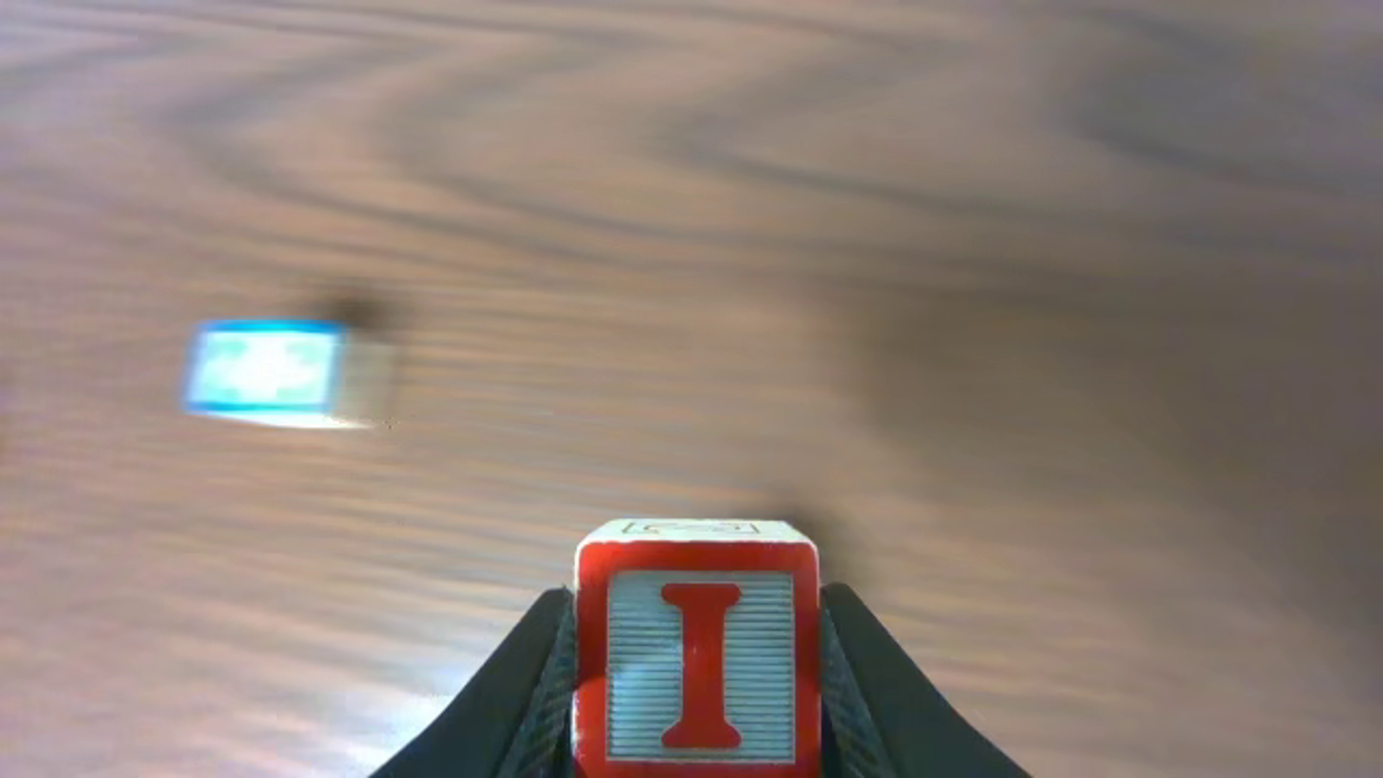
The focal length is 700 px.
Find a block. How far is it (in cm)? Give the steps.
Location: (699, 586)
Endpoints: (578, 648), (817, 648)
Size in pixels = 817 - 578 = 239 px
True size ≈ 2.7 cm
Depth = focal length · true size / size in pixels = 700 · 2.7 / 239 = 7.9 cm
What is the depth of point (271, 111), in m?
0.273
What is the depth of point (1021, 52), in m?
0.235
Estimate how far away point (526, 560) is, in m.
0.224
